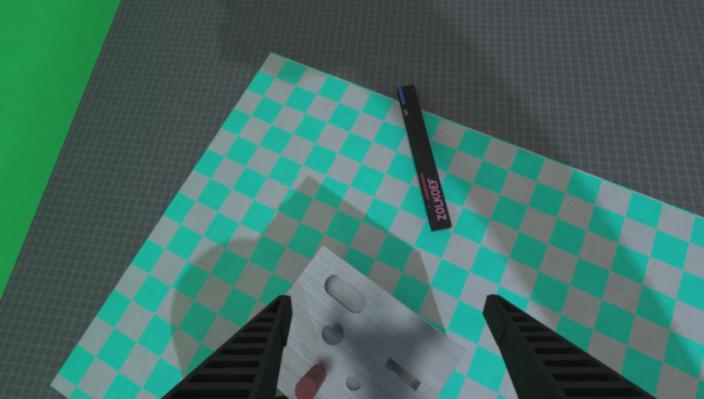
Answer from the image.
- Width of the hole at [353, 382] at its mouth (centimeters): 1.1
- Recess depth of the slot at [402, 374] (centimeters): 0.8
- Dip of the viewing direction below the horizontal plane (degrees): 72
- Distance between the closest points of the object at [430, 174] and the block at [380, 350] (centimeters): 7.9
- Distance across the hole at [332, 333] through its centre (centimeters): 1.8
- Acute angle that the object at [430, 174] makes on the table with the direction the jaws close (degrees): 81
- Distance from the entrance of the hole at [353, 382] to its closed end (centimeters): 0.6
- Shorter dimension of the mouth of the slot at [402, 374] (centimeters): 0.7
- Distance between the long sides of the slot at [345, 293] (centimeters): 1.7
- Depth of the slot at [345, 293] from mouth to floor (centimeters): 1.8
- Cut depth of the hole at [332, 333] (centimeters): 1.0
